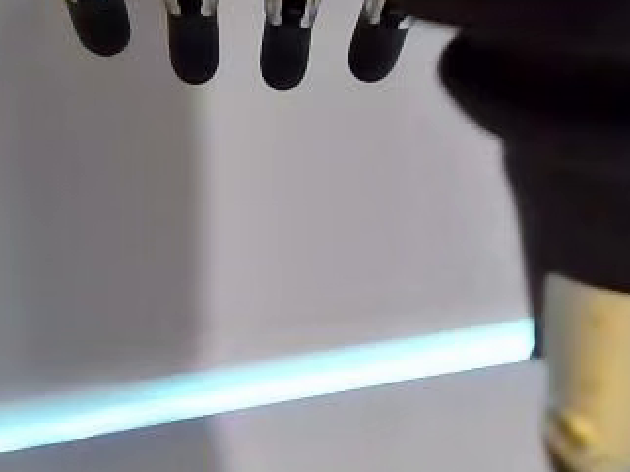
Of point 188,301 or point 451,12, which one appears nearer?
point 451,12

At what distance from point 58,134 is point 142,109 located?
3.31 inches

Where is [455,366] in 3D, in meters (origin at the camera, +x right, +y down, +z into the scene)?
(0.156, 0.146, 0.686)

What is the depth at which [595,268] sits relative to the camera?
0.142 m

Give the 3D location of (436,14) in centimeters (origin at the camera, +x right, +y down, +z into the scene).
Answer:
(1.8, -3.2, 9.4)

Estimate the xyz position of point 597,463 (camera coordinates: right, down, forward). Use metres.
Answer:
(0.078, 0.063, 0.174)

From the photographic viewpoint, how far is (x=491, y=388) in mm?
695

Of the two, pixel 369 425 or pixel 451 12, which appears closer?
pixel 451 12

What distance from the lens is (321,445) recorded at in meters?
0.639

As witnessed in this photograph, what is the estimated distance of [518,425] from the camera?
70.5cm

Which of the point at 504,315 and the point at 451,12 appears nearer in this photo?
the point at 451,12

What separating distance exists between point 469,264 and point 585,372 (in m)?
0.536

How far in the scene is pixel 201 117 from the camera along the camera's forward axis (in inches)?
23.66

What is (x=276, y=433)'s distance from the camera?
0.627 meters

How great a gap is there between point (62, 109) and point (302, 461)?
1.411ft

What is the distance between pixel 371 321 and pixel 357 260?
68 millimetres

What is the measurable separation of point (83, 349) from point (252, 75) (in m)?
0.322

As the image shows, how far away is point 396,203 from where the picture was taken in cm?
66.3

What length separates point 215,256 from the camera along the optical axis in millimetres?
607

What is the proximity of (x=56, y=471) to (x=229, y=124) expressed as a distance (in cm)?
38.4

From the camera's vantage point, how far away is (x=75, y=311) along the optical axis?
1.864 feet
